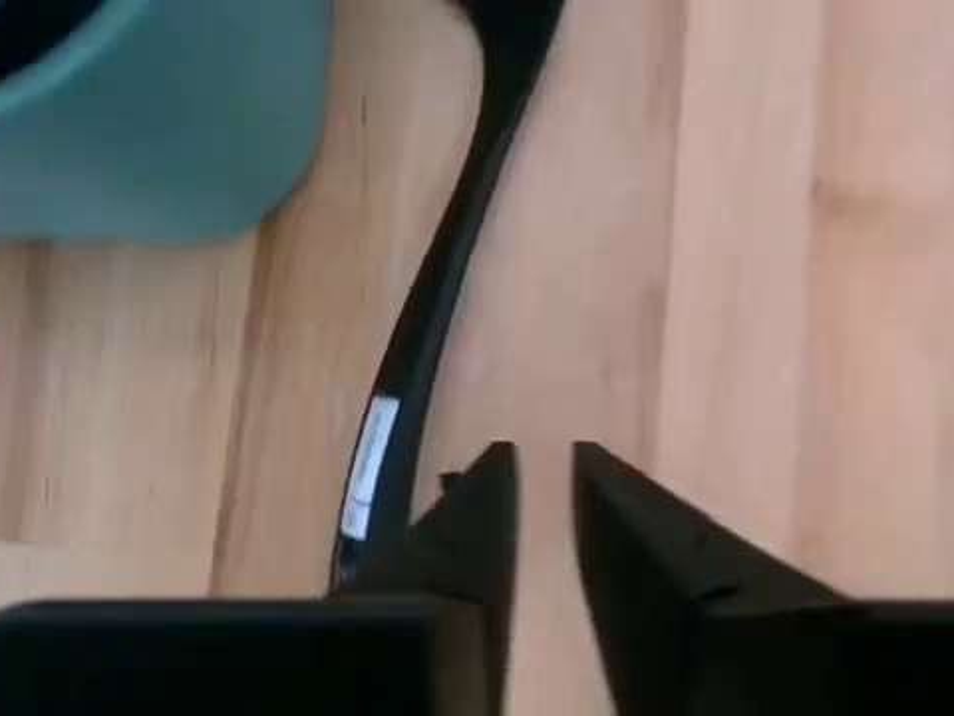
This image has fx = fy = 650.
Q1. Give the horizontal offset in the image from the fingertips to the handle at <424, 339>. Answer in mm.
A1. Left 30 mm

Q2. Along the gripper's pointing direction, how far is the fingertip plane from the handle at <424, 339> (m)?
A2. 0.091 m

